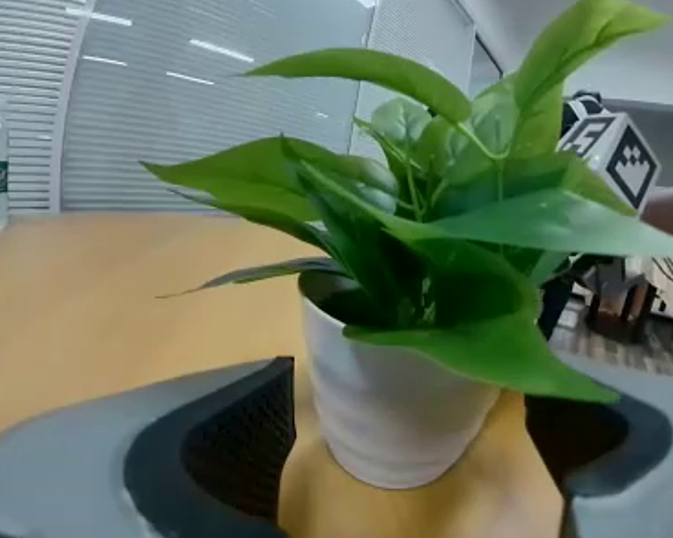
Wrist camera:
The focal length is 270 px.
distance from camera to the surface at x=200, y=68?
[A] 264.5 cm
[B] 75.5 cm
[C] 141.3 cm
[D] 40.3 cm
B
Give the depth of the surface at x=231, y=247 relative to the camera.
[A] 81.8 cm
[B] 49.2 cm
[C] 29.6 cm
B
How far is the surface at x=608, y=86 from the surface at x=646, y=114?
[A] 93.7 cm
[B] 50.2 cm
B
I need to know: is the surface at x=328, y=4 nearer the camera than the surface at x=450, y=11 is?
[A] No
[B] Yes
B
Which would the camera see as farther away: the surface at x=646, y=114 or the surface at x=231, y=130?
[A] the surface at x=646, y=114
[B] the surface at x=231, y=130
A
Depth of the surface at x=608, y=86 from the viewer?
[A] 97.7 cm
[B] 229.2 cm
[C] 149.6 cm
C
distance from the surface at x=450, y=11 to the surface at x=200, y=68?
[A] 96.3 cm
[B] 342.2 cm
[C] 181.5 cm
C
